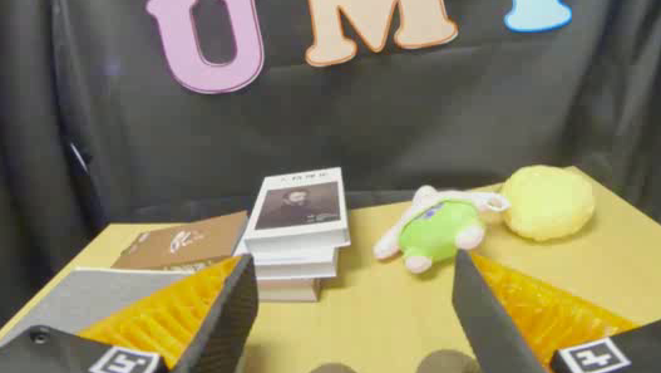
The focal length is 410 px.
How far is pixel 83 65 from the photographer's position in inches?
35.36

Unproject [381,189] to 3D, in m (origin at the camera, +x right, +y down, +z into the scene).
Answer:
(0.121, 0.009, 0.977)

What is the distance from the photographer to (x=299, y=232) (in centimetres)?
60.2

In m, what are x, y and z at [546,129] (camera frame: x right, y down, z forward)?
(0.496, -0.130, 0.849)

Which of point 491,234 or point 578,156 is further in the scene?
point 578,156

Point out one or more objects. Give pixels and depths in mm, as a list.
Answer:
- green plush toy [438, 227]: 582 mm
- yellow round plush [548, 204]: 547 mm
- brown book [186, 243]: 699 mm
- grey flat-topped box [99, 290]: 428 mm
- wooden table [378, 317]: 536 mm

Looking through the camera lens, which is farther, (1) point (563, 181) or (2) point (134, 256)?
(2) point (134, 256)

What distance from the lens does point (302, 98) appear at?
913mm

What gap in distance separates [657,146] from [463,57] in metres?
0.623

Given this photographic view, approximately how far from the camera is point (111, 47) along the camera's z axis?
0.888 m

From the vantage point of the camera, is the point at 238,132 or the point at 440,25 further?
the point at 238,132

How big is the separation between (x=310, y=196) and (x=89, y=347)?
0.632m

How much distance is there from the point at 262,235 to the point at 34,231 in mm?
668

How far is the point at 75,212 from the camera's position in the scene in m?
0.958

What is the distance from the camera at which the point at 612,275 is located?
1.532 feet

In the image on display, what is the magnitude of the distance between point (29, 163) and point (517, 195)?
1.057 m

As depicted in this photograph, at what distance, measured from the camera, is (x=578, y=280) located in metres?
0.485

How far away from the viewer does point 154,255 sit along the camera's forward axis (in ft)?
2.235
